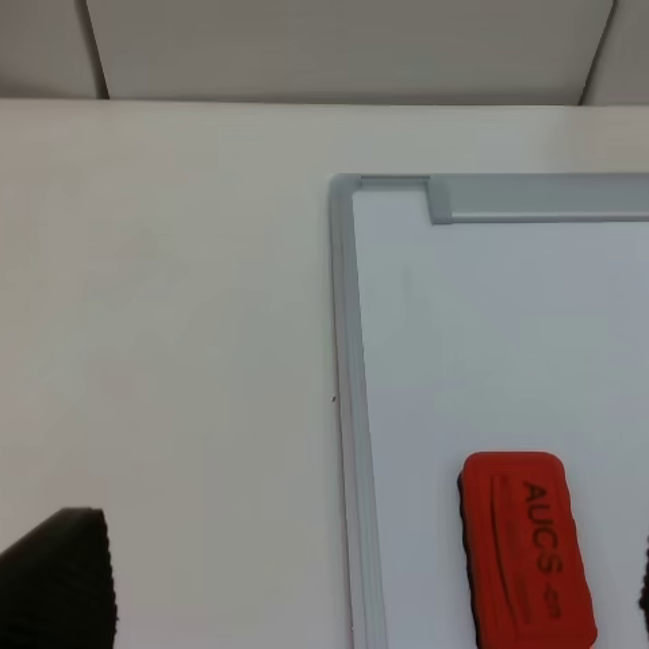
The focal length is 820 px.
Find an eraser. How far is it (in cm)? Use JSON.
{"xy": [525, 546], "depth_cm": 42.1}
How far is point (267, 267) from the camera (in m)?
0.555
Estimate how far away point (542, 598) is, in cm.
40.5
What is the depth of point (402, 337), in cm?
52.3
